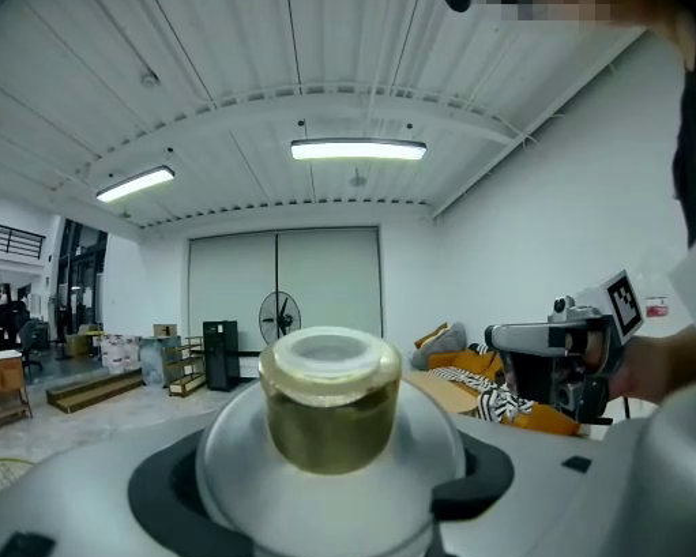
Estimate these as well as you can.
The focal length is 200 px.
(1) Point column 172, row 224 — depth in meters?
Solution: around 3.15 m
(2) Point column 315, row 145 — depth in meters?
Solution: around 1.61 m
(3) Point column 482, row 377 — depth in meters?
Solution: around 1.88 m
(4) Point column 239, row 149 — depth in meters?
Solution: around 1.93 m
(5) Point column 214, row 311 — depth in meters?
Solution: around 3.24 m
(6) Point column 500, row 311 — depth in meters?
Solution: around 2.23 m
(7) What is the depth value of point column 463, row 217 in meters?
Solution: around 2.90 m
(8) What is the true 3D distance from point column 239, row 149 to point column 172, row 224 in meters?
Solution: around 2.51 m
